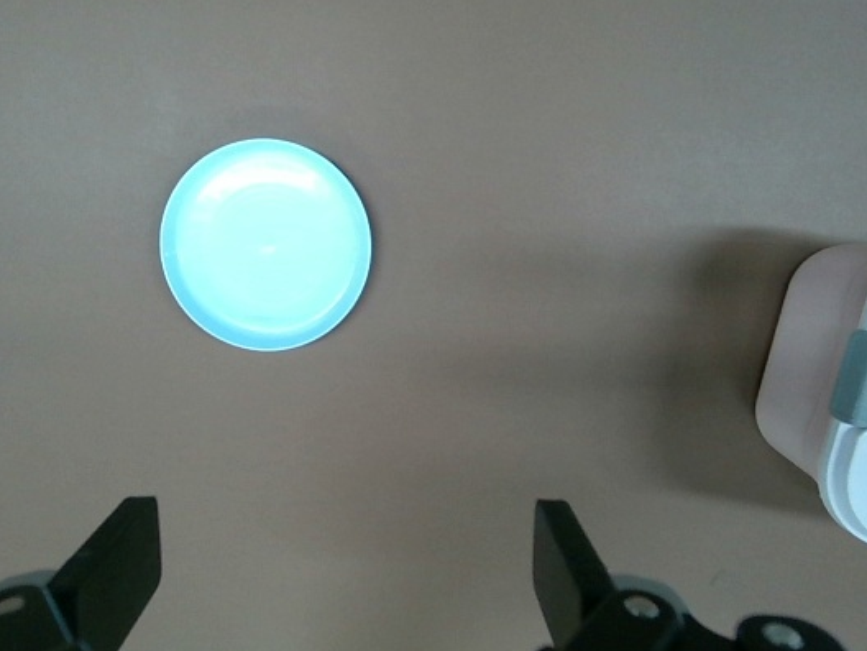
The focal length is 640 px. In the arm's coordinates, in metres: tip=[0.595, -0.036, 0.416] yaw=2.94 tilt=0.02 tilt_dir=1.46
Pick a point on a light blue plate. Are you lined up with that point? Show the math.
Light blue plate: at (265, 244)
Going straight down, the gripper lands at: (374, 315)
Gap right in the image ≈ -0.096 m
Gap up in the image ≈ 0.066 m
Image right, in the arm's axes = (cos(yaw), sin(yaw)) = (cos(2.94), sin(2.94)) = (-0.980, 0.200)
Image up, in the arm's axes = (-sin(yaw), cos(yaw)) = (-0.200, -0.980)
Move = gap right × image right + gap up × image up = -0.096 × (-0.980, 0.200) + 0.066 × (-0.200, -0.980) = (0.081, -0.084) m
New position = tip + move = (0.595, -0.036) + (0.081, -0.084) = (0.676, -0.120) m
Distance to move = √(0.081² + (-0.084)²) = 0.117 m
Lined up (within 0.02 m)? 0.117 ≥ 0.02, so no
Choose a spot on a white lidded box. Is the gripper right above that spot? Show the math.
White lidded box: at (864, 387)
Going straight down, the gripper lands at: (374, 315)
Gap right in the image ≈ 0.335 m
Gap up in the image ≈ -0.035 m
Image right, in the arm's axes = (cos(yaw), sin(yaw)) = (cos(2.94), sin(2.94)) = (-0.980, 0.200)
Image up, in the arm's axes = (-sin(yaw), cos(yaw)) = (-0.200, -0.980)
Move = gap right × image right + gap up × image up = 0.335 × (-0.980, 0.200) + (-0.035) × (-0.200, -0.980) = (-0.321, 0.101) m
New position = tip + move = (0.595, -0.036) + (-0.321, 0.101) = (0.274, 0.065) m
Distance to move = √((-0.321)² + 0.101²) = 0.337 m
Lined up (within 0.02 m)? 0.337 ≥ 0.02, so no
